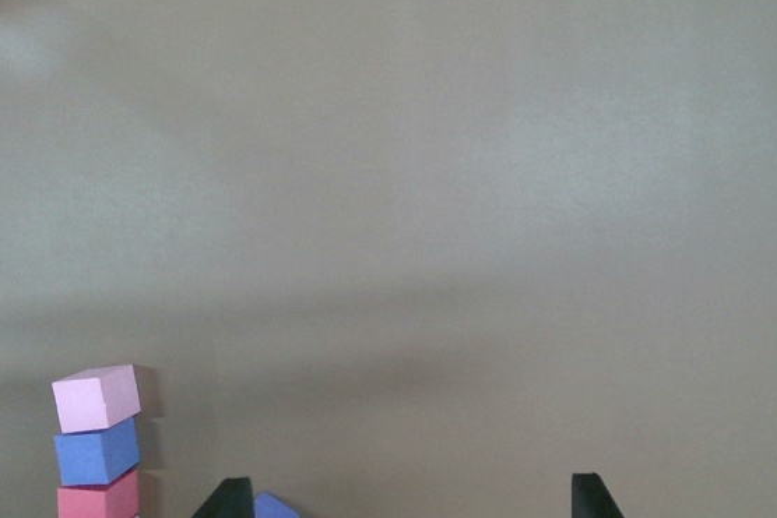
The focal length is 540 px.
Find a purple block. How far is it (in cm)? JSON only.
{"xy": [94, 458], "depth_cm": 62.4}
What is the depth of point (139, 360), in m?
0.680
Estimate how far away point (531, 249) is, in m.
0.620
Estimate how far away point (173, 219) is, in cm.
65.2
